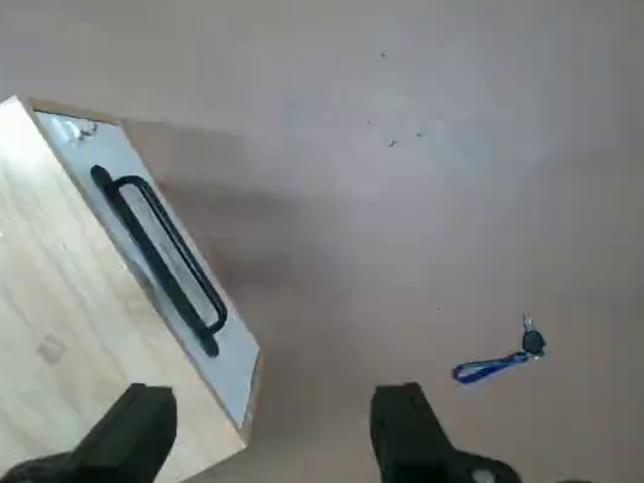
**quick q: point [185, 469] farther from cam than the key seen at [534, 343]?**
No.

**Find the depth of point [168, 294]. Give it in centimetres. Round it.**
42 centimetres.

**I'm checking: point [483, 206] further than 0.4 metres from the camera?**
Yes.

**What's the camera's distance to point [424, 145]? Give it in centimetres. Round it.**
57 centimetres.

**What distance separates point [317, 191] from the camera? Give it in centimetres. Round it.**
58 centimetres.

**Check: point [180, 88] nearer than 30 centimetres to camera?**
No.

